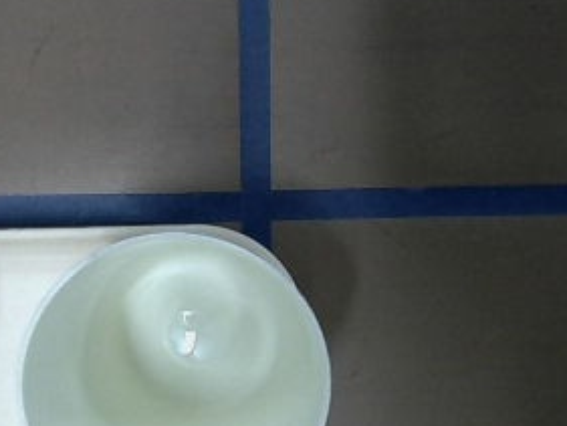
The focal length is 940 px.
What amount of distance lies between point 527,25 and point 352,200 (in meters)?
0.08

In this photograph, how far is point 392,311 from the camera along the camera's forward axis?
0.31 metres

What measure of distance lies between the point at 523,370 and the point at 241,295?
0.10 m

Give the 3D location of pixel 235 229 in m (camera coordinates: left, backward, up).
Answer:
(0.016, -0.310, -0.005)

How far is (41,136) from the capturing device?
30.7 centimetres

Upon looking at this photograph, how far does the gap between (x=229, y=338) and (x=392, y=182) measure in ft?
0.24

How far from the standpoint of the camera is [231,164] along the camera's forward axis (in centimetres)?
30.8

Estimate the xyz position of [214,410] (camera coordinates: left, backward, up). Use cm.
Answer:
(2.3, -30.9, -6.6)

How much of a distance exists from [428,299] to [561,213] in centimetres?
5.2

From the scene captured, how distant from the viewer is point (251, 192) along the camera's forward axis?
1.013ft

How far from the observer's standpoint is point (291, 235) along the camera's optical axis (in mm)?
310

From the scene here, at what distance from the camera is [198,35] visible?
1.005ft

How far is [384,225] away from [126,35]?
0.10 m

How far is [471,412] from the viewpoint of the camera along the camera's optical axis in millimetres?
313

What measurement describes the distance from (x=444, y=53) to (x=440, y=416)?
0.394 feet

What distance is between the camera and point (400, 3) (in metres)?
0.31

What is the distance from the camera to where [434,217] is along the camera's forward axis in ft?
1.02

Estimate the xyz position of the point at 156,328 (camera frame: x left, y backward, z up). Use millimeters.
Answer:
(42, -308, -38)
